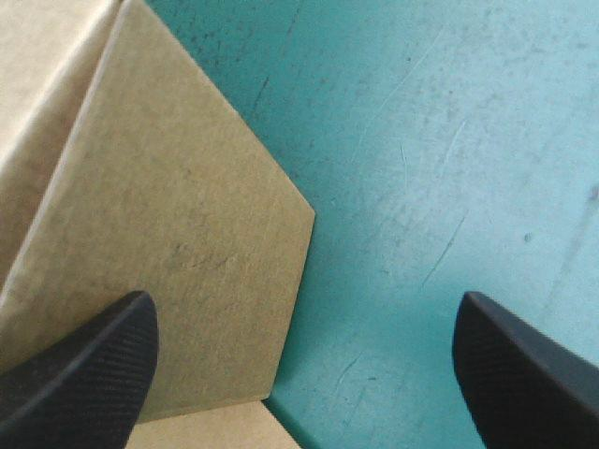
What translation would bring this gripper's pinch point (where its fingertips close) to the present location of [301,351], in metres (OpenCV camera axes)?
(0.001, 0.052, 0.140)

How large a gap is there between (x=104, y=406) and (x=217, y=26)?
271mm

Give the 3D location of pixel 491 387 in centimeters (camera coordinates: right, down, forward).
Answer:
(4.2, 4.0, 10.1)

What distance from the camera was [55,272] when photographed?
0.320 ft

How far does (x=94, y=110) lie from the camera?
9.8 cm

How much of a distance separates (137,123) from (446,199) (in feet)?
0.609

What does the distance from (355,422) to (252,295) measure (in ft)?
0.335

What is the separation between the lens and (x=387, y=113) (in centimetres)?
26.9

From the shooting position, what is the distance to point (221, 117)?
0.482 ft

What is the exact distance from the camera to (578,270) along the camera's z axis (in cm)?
22.8

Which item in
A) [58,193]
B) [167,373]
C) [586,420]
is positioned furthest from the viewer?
[167,373]

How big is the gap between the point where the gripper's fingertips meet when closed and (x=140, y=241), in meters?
0.048

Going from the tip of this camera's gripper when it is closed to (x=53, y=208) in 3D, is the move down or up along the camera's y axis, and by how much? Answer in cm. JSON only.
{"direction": "up", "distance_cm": 3.1}

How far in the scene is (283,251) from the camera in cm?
22.9

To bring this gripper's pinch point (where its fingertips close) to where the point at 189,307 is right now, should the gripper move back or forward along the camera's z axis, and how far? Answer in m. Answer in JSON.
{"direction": "forward", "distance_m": 0.029}

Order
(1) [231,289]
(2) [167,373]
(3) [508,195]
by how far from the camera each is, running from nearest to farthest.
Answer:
(2) [167,373], (1) [231,289], (3) [508,195]

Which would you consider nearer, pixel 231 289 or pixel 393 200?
pixel 231 289

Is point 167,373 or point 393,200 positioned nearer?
point 167,373

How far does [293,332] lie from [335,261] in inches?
1.87

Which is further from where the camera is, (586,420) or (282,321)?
(282,321)

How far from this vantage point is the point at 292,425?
10.10 inches

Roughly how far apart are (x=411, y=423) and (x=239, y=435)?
0.310ft

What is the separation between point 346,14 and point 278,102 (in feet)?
0.222

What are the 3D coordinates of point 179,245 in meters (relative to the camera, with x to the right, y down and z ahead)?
(-0.035, 0.013, 0.138)

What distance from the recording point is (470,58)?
259mm

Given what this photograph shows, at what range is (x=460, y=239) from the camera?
247mm

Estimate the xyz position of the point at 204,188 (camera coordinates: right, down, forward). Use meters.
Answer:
(-0.029, -0.004, 0.145)
